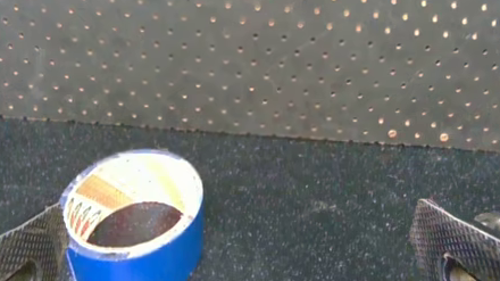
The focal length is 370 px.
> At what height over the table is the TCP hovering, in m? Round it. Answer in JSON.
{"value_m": 0.15}
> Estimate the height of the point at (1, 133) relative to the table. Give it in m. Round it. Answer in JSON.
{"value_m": 0.00}
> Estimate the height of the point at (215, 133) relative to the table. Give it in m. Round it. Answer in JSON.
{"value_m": 0.00}
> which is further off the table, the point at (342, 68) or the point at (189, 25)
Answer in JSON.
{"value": "point at (189, 25)"}
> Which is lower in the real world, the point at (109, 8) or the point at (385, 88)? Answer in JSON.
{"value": "point at (385, 88)"}
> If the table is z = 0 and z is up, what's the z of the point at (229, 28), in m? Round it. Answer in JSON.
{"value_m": 0.11}
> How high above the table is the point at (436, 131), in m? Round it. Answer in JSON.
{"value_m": 0.02}
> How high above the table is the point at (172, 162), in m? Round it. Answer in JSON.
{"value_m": 0.06}
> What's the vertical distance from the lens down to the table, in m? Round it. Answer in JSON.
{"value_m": 0.23}
